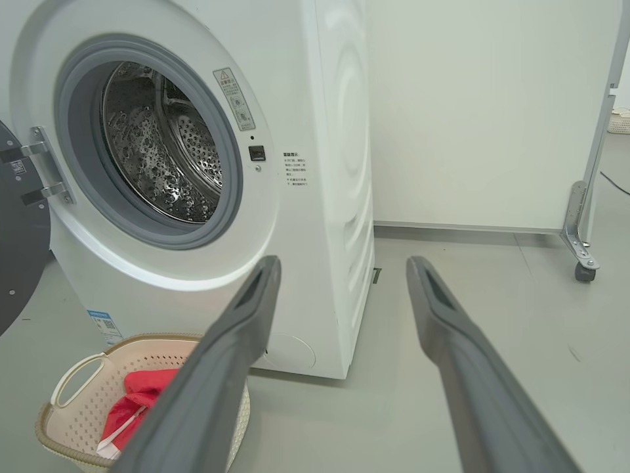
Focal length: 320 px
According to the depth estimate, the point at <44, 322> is 93.3 centimeters from the camera.
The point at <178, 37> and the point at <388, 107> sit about 62.6 centimeters from each other.
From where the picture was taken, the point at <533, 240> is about 103.0 centimeters away.
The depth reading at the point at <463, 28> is 76.9 centimeters.
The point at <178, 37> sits 40.4 centimeters from the camera.
